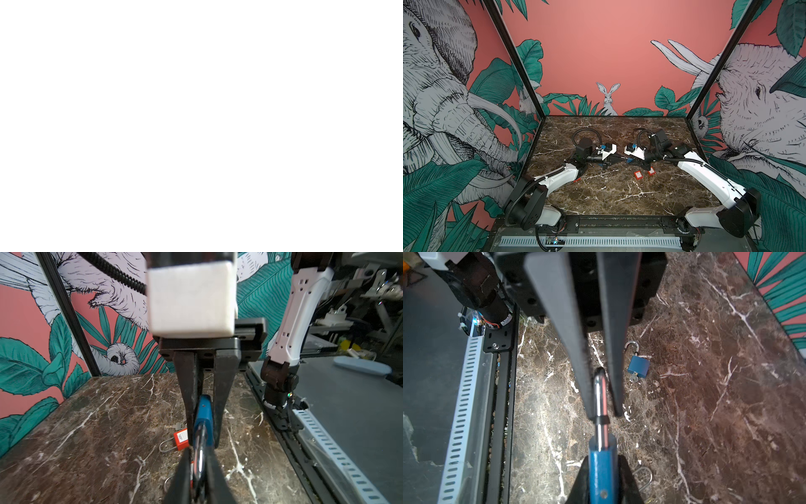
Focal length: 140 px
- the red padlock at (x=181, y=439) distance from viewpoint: 35.4 cm
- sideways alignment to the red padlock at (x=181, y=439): Left by 3.7 cm
